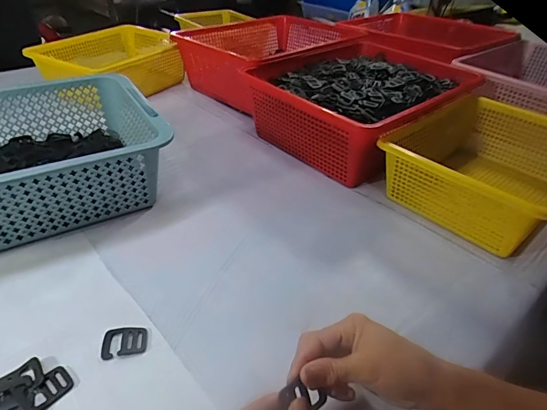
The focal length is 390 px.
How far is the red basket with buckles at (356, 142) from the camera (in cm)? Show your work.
Edges: (259, 136), (485, 79)
Actual span ~ 46.0 cm
Span in pixels = sqrt((485 - 259)**2 + (136 - 79)**2) = 233 px
Distance = focal length * actual span / span in pixels = 390 * 46.0 / 233 = 77.0 cm
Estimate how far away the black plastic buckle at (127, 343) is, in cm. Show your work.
Edges: (101, 346), (148, 337)
Actual span ~ 4.9 cm
Span in pixels = sqrt((148 - 101)**2 + (346 - 337)**2) = 48 px
Distance = focal length * actual span / span in pixels = 390 * 4.9 / 48 = 39.8 cm
